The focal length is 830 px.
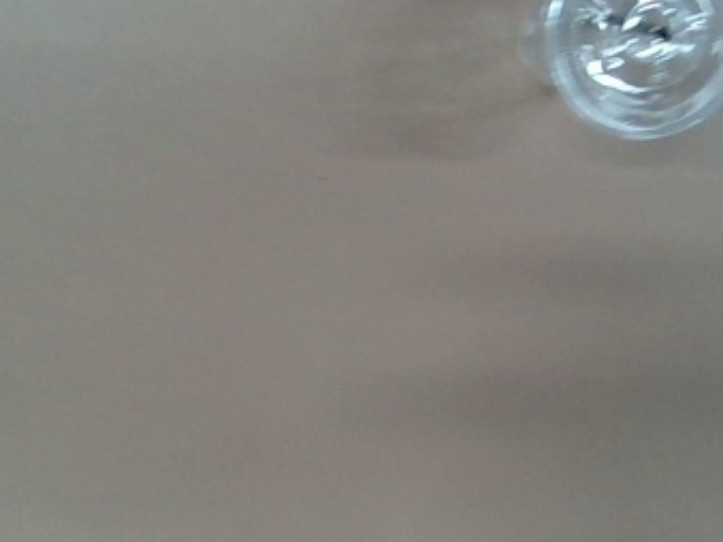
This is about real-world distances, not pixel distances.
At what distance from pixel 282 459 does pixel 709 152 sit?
14.10 inches

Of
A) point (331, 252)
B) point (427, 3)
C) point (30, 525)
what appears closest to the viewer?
point (427, 3)

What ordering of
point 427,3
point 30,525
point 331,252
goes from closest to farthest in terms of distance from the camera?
point 427,3 → point 331,252 → point 30,525

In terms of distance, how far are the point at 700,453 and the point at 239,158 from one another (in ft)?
1.29

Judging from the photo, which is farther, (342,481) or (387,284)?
(342,481)

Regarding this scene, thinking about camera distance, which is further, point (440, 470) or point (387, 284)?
point (440, 470)

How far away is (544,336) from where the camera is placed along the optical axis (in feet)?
1.88

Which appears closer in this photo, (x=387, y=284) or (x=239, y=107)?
(x=239, y=107)

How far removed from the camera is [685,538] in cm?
62.0

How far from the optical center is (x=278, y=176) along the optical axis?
1.755 feet

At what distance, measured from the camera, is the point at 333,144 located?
531 millimetres

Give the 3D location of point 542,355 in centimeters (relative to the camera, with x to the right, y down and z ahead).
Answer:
(12.6, 5.9, 57.6)

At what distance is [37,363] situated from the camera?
22.01 inches

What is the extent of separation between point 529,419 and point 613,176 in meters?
0.18

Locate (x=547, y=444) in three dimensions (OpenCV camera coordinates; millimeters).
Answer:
(134, 127, 594)

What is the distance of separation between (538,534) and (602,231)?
234 millimetres

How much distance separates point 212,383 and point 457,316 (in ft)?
0.57

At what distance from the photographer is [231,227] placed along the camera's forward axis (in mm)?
542

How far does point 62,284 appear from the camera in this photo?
0.55m

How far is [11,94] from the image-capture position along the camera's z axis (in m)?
0.51

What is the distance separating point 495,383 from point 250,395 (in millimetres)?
172

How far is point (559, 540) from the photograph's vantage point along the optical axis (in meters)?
0.62

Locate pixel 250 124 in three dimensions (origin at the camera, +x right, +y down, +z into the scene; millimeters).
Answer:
(-70, -92, 526)
